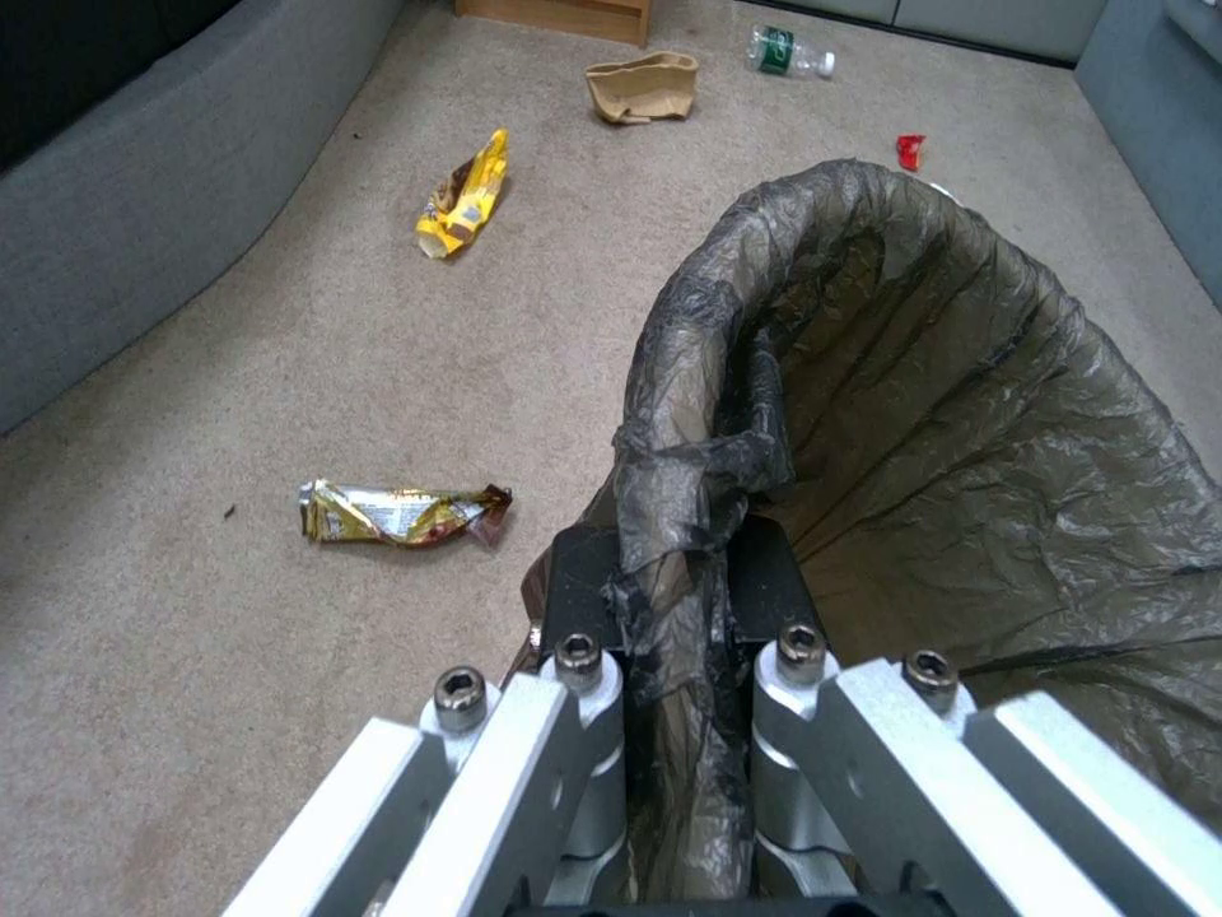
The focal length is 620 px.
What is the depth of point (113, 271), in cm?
61.9
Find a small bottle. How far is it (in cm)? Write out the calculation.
Position in the image: (789, 54)
Opposite edges: (747, 47), (835, 59)
Size in the image = √((835 - 747)² + (59 - 47)²) = 89 px
Real size ≈ 17.5 cm
Distance from the camera = focal length × real size / size in the image = 620 × 17.5 / 89 = 121.9 cm
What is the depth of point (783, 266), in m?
0.16
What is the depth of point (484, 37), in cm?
114.8
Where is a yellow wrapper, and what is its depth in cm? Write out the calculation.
Position in the image: (465, 199)
Opposite edges: (421, 250), (508, 162)
Size in the image = √((508 - 421)² + (250 - 162)²) = 124 px
Real size ≈ 16.2 cm
Distance from the camera = focal length × real size / size in the image = 620 × 16.2 / 124 = 81.0 cm
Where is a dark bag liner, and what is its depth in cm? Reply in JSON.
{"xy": [892, 383], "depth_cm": 20.2}
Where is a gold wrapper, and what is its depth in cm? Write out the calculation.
Position in the image: (401, 512)
Opposite edges: (300, 511), (505, 519)
Size in the image = √((505 - 300)² + (519 - 511)²) = 205 px
Real size ≈ 18.2 cm
Distance from the camera = focal length × real size / size in the image = 620 × 18.2 / 205 = 55.0 cm
